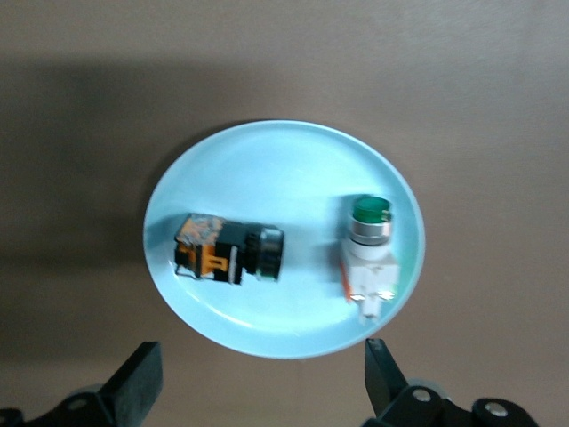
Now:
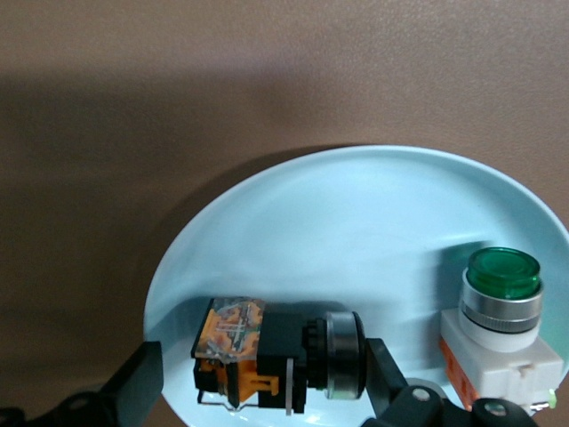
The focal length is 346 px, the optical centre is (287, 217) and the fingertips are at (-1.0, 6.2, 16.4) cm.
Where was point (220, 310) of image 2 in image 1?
[195, 219]
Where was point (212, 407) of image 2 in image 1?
[183, 278]
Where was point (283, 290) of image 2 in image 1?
[238, 215]
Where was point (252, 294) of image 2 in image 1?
[217, 214]
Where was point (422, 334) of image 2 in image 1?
[327, 253]
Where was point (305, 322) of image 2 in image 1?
[249, 232]
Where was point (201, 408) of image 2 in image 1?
[176, 278]
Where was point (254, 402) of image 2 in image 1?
[211, 276]
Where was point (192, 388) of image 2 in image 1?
[172, 265]
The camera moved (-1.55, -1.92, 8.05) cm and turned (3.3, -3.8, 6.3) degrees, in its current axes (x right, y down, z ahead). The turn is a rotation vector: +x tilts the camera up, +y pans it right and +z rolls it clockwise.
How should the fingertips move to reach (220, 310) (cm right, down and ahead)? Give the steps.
In image 1: (195, 219)
Lens distortion: small
Corrected for the turn = (195, 219) rotated by (-3.3, 3.8, -6.3) degrees = (221, 247)
Shift in y = 247 - 310 = -63 px
Pixels from centre = 247 - 217 = 30 px
Depth = (focal length * move down - pixels from centre * move ahead) / shift = (346 * (-1.92) - 30 * 8.05) / (-63) = (-664.32 - 241.5) / (-63) = -905.82 / (-63) = 14.4 cm
Right of the camera = (x - centre x) * depth / focal length = (220 - 287) * 14.4 / 346 = -2.8 cm
Down from the camera = (y - centre y) * depth / focal length = (310 - 217) * 14.4 / 346 = 3.9 cm
From the fingertips = (right, down, depth) - fingertips = (-2.8, 3.9, 14.4) - (-1.0, 6.2, 16.4) = (-1.8, -2.3, -2.0) cm
Would the fingertips close on that exact spot? no
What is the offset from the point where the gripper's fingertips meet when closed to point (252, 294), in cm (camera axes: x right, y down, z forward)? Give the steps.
In image 1: (217, 214)
Lens distortion: small
Corrected for the turn = (217, 214) rotated by (-3.3, 3.8, -6.3) degrees = (242, 240)
Shift in y = 240 - 294 = -54 px
Pixels from centre = 240 - 217 = 23 px
Depth = (focal length * move down - pixels from centre * move ahead) / shift = (346 * (-1.92) - 23 * 8.05) / (-54) = (-664.32 - 185.15) / (-54) = -849.47 / (-54) = 15.7 cm
Right of the camera = (x - centre x) * depth / focal length = (252 - 287) * 15.7 / 346 = -1.6 cm
Down from the camera = (y - centre y) * depth / focal length = (294 - 217) * 15.7 / 346 = 3.5 cm
From the fingertips = (right, down, depth) - fingertips = (-1.6, 3.5, 15.7) - (-1.0, 6.2, 16.4) = (-0.6, -2.7, -0.7) cm
Would the fingertips close on that exact spot? no
